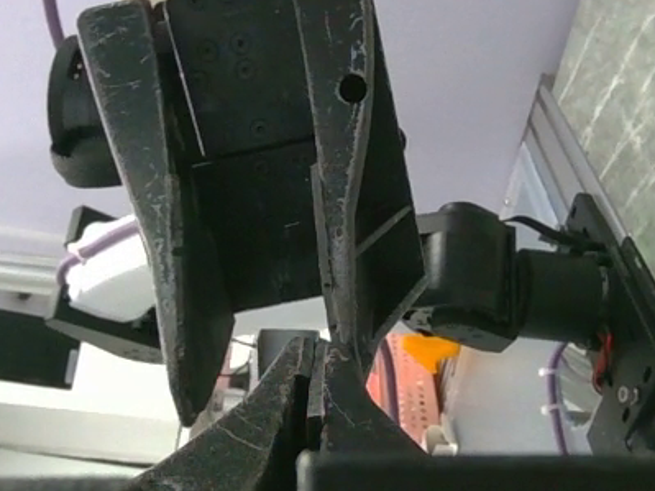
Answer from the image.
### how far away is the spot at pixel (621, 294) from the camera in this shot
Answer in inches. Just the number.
18.1

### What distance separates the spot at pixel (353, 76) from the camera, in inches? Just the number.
7.7

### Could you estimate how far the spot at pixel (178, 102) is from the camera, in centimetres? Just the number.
20.9

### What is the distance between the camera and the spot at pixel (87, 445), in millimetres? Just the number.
3914

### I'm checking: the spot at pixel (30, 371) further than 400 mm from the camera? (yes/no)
yes

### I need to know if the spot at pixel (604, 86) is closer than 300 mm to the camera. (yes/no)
no

